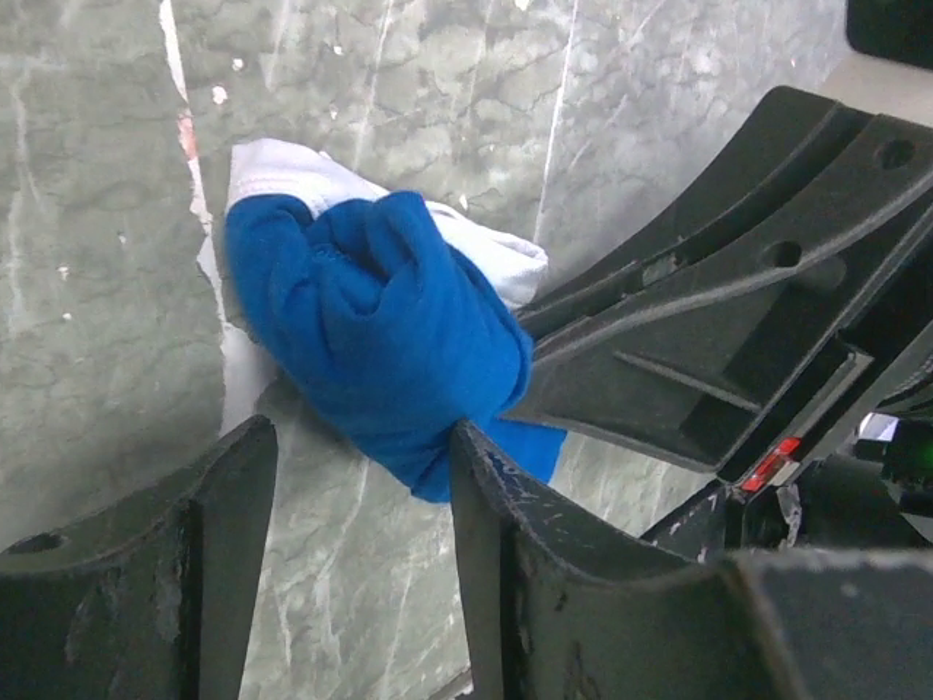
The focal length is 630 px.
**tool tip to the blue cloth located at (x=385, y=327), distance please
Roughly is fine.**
Distance is 3 cm.

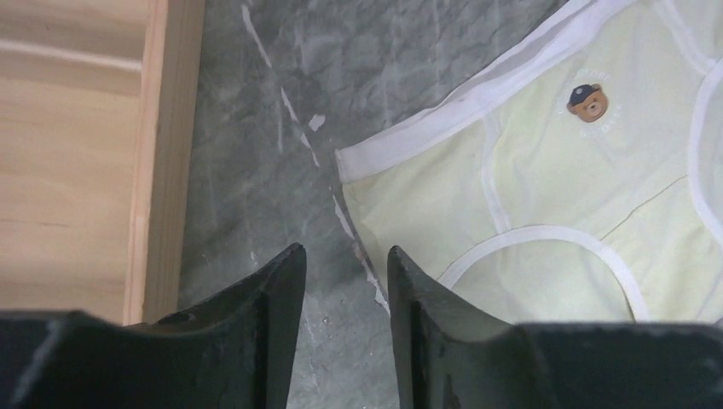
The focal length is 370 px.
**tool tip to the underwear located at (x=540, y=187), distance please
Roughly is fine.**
Distance is 13 cm.

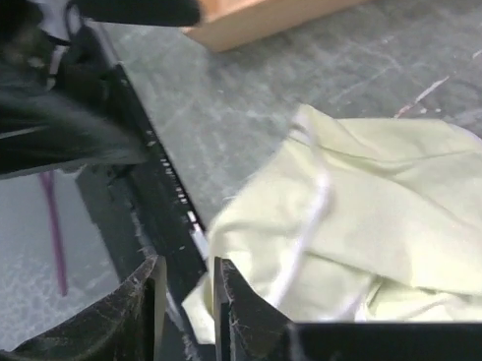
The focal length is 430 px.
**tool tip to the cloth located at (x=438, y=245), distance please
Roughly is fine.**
Distance is 19 cm.

